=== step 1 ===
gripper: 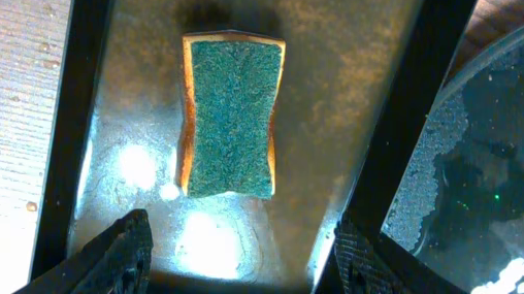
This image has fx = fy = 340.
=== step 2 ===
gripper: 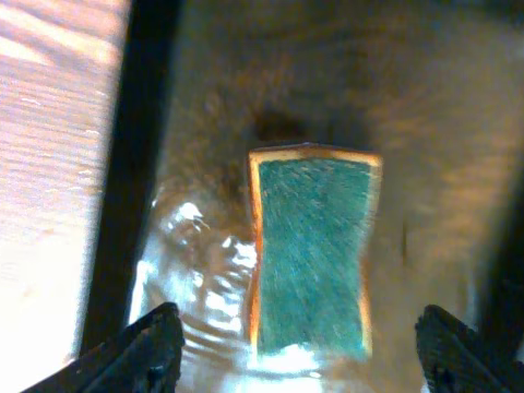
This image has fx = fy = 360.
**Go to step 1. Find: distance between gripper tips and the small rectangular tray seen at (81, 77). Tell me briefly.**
The small rectangular tray seen at (81, 77) sits 125 mm from the gripper's fingertips.

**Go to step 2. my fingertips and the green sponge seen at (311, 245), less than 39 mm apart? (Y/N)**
N

